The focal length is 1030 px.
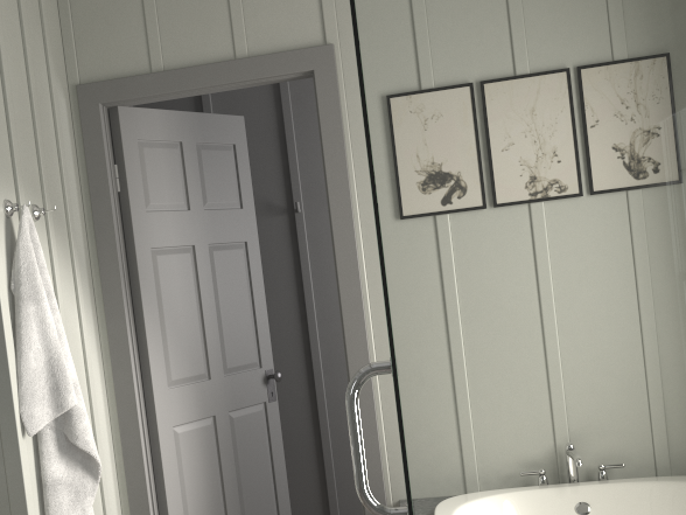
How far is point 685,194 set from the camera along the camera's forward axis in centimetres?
105

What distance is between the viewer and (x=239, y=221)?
15.1 ft

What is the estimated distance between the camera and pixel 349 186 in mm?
3927

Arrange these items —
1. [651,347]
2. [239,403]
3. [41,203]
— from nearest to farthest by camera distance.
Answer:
[651,347], [41,203], [239,403]

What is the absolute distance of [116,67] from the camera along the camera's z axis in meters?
3.99

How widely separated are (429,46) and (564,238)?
232 millimetres

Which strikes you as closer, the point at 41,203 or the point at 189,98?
the point at 41,203

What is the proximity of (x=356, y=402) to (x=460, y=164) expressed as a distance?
490 mm

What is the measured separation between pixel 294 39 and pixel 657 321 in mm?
3082

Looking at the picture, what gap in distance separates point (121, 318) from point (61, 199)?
542mm

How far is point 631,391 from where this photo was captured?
3.45 feet

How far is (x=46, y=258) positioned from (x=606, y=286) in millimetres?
2716

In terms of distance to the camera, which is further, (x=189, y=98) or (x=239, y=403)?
(x=189, y=98)

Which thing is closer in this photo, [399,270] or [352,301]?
[399,270]

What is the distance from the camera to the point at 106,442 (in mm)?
3890

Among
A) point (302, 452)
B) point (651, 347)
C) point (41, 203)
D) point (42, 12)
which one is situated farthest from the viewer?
point (302, 452)

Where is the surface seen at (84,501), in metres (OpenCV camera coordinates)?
(-0.82, 0.77, 3.16)

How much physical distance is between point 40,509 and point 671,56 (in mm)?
2570

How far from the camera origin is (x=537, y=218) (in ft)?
3.47

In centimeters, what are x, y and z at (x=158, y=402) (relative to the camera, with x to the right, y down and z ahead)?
(-73, 57, 403)

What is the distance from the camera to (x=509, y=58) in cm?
106

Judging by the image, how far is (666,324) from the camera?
3.45 ft

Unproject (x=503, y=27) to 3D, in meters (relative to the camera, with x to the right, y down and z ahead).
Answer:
(0.15, -0.22, 1.06)
